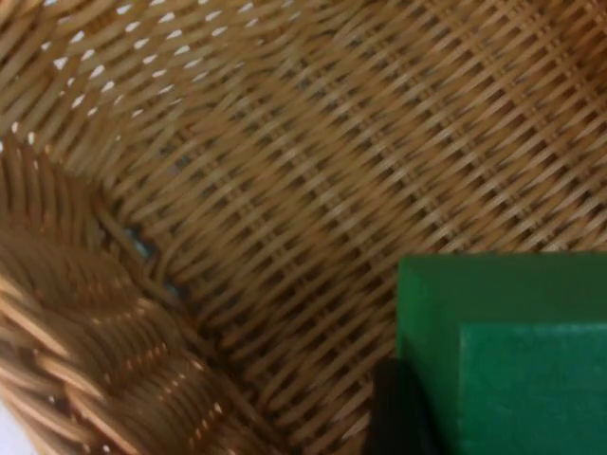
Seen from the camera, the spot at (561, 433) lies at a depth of 8.3 cm.
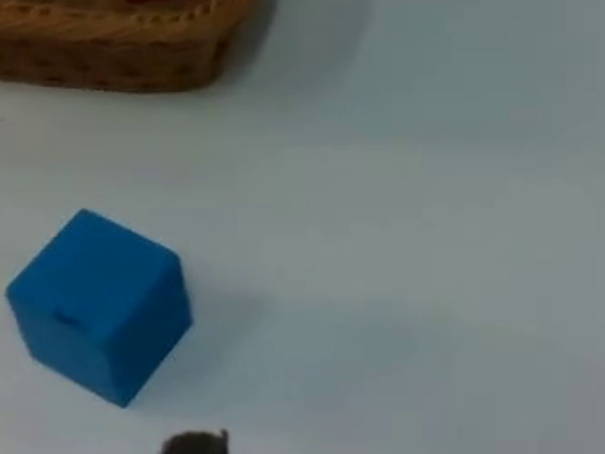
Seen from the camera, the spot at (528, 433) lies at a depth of 42.9 cm.
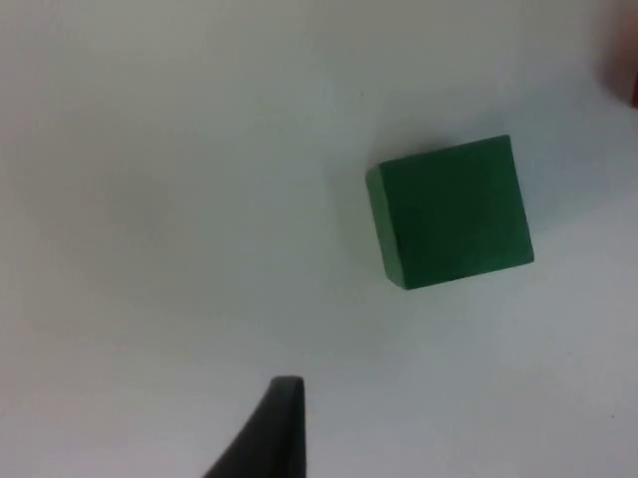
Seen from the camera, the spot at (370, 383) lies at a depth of 27.5 cm.
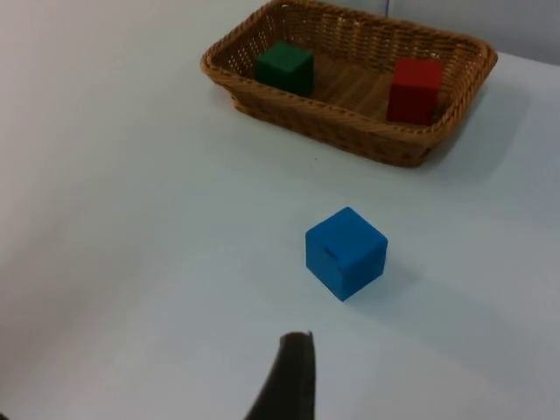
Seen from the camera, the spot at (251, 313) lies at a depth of 45.3 cm.
